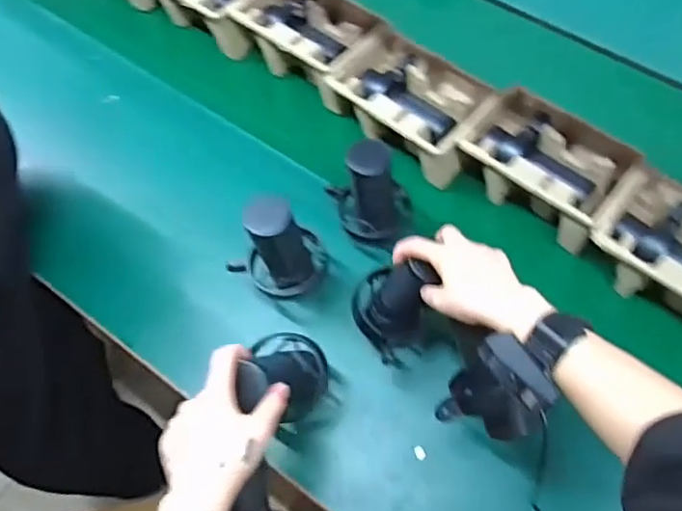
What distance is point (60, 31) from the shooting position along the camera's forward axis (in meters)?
1.108

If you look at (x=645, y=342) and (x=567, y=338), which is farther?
(x=645, y=342)

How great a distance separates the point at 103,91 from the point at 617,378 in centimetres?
91.8

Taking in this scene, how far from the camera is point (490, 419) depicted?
1.962 ft

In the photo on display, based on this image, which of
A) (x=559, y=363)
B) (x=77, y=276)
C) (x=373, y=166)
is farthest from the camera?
(x=77, y=276)

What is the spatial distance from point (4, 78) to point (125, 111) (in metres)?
0.170

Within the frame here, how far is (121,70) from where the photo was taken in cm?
105.4

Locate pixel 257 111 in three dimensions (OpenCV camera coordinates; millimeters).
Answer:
(-134, -249, 1037)

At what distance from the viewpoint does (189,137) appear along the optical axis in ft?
3.320

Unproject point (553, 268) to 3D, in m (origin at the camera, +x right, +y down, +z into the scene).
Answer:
(0.319, 0.020, 0.824)

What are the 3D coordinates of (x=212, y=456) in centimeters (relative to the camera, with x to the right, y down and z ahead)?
(-10.2, 17.0, 53.0)

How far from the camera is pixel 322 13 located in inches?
37.72

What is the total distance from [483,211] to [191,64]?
1.947 feet

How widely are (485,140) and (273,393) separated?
0.433m

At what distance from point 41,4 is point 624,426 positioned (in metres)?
1.236

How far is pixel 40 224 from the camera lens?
3.136 feet

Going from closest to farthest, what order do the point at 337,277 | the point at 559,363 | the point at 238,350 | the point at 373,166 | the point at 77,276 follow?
the point at 559,363 < the point at 238,350 < the point at 373,166 < the point at 337,277 < the point at 77,276

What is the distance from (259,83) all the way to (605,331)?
2.371 feet

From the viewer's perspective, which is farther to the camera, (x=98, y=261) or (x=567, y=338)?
(x=98, y=261)

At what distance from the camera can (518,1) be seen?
4.714 feet

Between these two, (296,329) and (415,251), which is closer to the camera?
(415,251)

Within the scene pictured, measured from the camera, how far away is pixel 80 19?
1160mm

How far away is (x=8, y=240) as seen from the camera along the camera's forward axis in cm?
82.9
